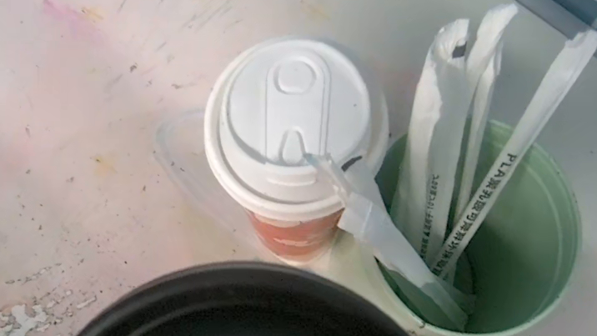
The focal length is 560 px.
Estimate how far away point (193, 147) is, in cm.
46.7
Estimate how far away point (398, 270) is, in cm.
26.7
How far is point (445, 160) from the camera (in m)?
0.290
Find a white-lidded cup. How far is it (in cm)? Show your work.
Location: (295, 105)
Opposite edges: (246, 210), (338, 50)
Apparent size = √((338 - 246)² + (210 - 50)²) = 185 px
Actual size ≈ 8.6 cm
Distance = focal length × actual size / apparent size = 560 × 8.6 / 185 = 26.0 cm
